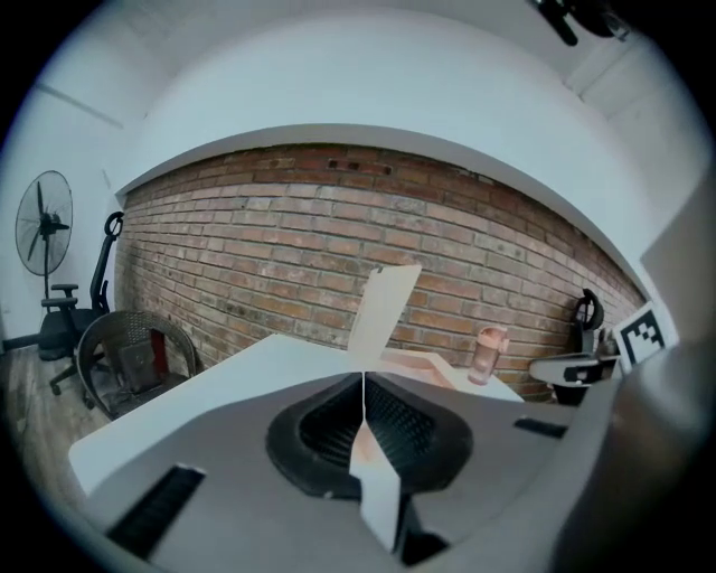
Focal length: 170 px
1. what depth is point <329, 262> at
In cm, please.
around 53.0 cm
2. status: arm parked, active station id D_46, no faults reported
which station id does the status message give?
the active station id is D_46.
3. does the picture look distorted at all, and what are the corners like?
yes, it has a strong fisheye curve and the corners are dark.
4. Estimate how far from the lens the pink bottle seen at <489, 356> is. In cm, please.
around 39.9 cm
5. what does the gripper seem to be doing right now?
holding a flat, pale piece
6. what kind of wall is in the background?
it's a brick wall with a plain white section above it.
